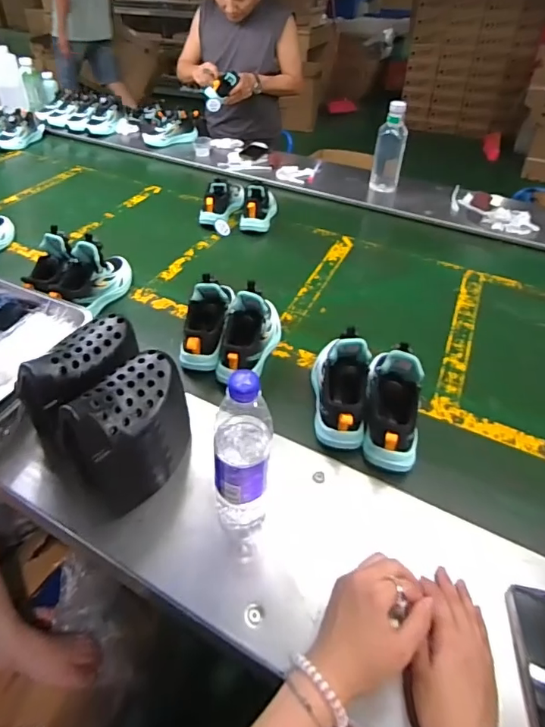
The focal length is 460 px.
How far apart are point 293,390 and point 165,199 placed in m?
0.753

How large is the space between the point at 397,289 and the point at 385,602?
643 mm

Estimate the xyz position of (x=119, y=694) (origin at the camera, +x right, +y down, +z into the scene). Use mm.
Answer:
(-266, 534, 946)

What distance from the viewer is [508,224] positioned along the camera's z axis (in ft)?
3.777

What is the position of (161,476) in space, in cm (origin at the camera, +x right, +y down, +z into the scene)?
(-14.9, 13.3, 66.1)

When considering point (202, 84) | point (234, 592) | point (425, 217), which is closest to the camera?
point (234, 592)

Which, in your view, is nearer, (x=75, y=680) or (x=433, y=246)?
(x=75, y=680)

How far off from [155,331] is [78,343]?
0.923 ft

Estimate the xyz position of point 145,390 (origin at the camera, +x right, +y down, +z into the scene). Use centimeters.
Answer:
(-15.5, 2.1, 57.9)

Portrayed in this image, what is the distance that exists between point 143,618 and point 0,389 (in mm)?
540

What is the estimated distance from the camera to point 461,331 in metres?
0.919

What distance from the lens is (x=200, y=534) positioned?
61.9 cm

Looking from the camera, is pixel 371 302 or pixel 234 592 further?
pixel 371 302

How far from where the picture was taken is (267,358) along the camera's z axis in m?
0.840

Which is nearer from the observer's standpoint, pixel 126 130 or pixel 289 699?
pixel 289 699

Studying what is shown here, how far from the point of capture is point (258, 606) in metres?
0.573

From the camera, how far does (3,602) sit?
2.577 ft

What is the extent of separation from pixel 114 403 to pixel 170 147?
3.930 ft

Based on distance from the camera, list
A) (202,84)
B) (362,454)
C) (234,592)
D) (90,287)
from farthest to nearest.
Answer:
(202,84) > (90,287) > (362,454) > (234,592)

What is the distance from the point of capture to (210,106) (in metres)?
1.438

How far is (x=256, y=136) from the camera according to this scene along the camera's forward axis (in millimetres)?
1736

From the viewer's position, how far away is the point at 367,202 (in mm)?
1300

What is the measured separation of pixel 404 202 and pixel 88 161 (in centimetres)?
114.2
